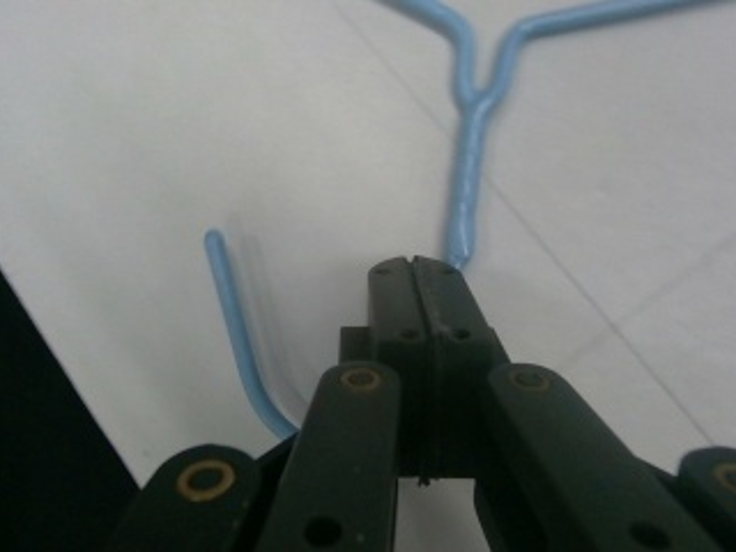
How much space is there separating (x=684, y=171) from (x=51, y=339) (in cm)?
15.3

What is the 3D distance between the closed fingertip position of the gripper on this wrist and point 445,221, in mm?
21

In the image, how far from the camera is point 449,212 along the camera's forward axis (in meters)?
0.11

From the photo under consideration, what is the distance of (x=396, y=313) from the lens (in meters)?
0.08

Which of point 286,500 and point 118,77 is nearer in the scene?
point 286,500

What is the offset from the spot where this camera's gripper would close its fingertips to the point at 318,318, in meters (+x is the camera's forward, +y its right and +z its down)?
(0.003, -0.020, 0.004)

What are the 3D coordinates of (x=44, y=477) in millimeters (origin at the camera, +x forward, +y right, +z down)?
(128, -83, 52)

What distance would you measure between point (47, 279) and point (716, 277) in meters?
0.16

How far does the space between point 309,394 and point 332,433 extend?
59mm

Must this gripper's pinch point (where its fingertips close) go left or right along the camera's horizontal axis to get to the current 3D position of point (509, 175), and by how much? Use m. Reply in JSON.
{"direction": "right", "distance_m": 0.023}

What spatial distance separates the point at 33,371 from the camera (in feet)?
0.43

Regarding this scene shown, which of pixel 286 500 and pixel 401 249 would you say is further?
pixel 401 249

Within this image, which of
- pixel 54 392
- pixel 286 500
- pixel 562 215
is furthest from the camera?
pixel 54 392

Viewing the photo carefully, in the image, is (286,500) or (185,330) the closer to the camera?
(286,500)

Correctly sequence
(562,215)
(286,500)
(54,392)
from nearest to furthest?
(286,500) < (562,215) < (54,392)

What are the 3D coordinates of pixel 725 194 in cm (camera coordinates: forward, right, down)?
(10.4, 7.5, -1.7)

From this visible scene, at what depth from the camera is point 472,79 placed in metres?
0.11

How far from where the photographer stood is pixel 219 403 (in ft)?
0.39

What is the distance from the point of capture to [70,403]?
128mm

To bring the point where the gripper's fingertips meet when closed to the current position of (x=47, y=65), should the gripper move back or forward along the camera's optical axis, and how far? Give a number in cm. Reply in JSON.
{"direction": "forward", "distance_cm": 1.9}

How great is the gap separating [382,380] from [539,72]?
0.08 meters

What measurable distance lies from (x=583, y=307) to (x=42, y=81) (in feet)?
0.48

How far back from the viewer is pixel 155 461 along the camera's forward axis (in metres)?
0.12

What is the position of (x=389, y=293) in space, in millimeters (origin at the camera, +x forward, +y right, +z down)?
(86, 4, 3)

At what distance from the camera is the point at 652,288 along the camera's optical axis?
105 millimetres

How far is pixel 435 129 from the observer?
0.11 meters

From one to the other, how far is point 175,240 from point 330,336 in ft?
0.15
